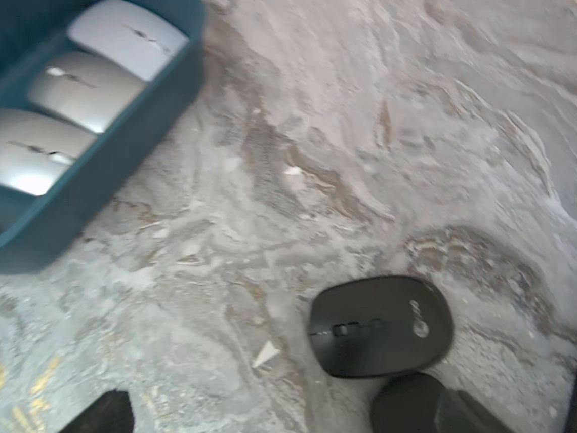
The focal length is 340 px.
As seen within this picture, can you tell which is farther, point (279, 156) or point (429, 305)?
point (279, 156)

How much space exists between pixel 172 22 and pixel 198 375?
268mm

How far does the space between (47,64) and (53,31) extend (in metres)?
0.033

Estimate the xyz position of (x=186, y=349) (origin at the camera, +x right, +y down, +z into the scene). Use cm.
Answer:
(-6.8, 8.3, 22.7)

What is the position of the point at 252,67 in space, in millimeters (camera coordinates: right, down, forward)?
(-34, -128, 313)

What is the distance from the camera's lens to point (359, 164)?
11.26 inches

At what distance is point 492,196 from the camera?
0.286 m

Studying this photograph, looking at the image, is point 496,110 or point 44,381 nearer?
point 44,381

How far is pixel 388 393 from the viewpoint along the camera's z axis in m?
0.214

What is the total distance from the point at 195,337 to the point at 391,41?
30.9 centimetres

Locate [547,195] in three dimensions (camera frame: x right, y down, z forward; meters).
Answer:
(0.222, -0.017, 0.291)

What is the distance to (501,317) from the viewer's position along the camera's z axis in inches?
9.89

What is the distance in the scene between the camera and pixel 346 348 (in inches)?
8.46

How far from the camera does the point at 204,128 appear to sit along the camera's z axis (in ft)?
0.940

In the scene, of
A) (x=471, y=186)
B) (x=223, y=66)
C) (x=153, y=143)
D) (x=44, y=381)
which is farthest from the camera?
(x=223, y=66)

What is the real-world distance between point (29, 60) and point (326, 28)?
26.8 cm

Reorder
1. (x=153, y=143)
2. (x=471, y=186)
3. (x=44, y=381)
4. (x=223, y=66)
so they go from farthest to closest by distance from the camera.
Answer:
(x=223, y=66)
(x=471, y=186)
(x=153, y=143)
(x=44, y=381)

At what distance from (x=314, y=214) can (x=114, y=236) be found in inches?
5.90

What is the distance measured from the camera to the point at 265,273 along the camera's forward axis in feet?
0.816

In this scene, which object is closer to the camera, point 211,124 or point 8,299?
point 8,299

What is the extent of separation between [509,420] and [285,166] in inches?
9.03

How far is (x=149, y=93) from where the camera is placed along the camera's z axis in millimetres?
216

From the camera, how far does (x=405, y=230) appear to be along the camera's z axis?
0.269 m
